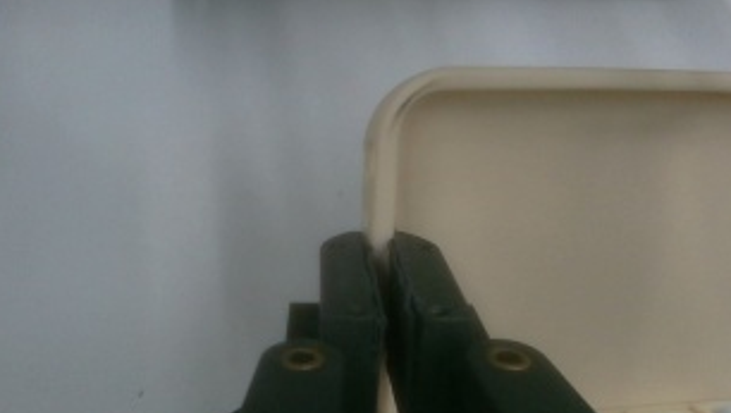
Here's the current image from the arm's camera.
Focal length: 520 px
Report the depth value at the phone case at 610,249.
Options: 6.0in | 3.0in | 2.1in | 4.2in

4.2in

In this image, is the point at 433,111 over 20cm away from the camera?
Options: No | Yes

No

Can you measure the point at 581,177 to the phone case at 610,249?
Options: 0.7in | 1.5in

0.7in

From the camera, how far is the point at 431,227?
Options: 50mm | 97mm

97mm

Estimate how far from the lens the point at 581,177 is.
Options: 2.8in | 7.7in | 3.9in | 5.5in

3.9in

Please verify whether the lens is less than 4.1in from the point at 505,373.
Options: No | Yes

Yes

